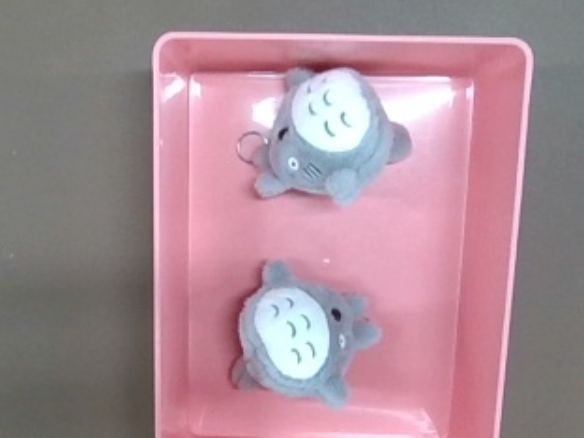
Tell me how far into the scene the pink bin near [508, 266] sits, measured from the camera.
approximately 496 millimetres
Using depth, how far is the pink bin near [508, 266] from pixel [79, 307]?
approximately 336 millimetres
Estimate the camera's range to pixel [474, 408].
approximately 540 millimetres
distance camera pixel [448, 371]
approximately 592 millimetres
